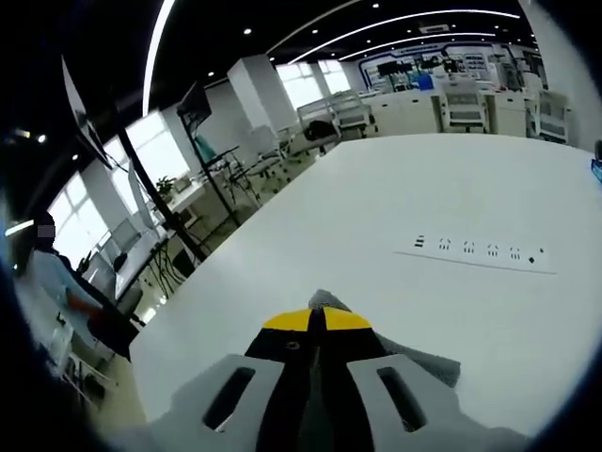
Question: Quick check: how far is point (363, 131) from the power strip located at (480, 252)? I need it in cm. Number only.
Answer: 259

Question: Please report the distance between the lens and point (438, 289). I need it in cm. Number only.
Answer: 21

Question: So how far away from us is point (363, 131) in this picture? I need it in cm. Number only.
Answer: 244

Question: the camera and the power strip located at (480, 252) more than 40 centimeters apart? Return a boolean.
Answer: false

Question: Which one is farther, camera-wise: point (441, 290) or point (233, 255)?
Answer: point (233, 255)

